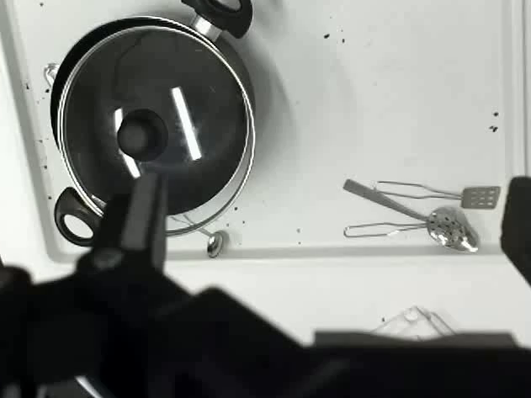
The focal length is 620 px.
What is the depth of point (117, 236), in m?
0.126
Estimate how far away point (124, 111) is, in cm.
80.8
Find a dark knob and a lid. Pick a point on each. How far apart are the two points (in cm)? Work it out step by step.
Dark knob: pixel (142, 131), depth ≈ 66.0 cm
Lid: pixel (168, 89), depth ≈ 78.5 cm
Gap across the image ≈ 5.6 cm
Depth gap = 78.5 − 66.0 = 12.5 cm
Total distance = √(gap across the image² + depth gap²) = √(5.6² + 12.5²) = 13.7 cm
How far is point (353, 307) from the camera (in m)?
0.836
